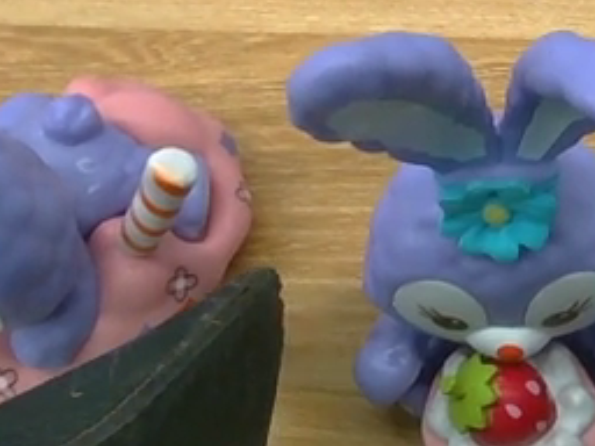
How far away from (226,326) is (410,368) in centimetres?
2.8

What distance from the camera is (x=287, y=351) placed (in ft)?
0.540

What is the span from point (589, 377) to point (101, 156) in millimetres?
83

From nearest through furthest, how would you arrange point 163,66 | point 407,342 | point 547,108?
point 547,108
point 407,342
point 163,66

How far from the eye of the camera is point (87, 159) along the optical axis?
0.152 meters

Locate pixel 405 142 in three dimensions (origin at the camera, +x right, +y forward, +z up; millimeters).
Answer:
(11, 93, 8)

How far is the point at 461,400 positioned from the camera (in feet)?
0.408

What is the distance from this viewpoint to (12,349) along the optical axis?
147 millimetres

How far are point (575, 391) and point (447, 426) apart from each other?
0.019 metres

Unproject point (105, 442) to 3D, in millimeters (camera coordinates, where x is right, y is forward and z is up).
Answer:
(-16, 87, -19)

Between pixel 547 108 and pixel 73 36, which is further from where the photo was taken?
pixel 73 36

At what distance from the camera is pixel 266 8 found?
0.664ft

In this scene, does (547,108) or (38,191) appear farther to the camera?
(38,191)

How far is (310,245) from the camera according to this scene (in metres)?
0.173

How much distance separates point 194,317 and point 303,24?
0.303ft

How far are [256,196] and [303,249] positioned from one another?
15 mm

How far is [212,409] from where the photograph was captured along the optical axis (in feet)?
0.384

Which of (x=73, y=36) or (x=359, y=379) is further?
(x=73, y=36)

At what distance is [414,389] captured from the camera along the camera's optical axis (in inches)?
5.41

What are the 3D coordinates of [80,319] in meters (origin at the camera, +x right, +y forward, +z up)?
(-0.031, 0.145, -0.014)

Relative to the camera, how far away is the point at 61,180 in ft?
0.468

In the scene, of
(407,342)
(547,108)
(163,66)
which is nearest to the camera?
(547,108)

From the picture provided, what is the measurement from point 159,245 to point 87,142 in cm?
2.0
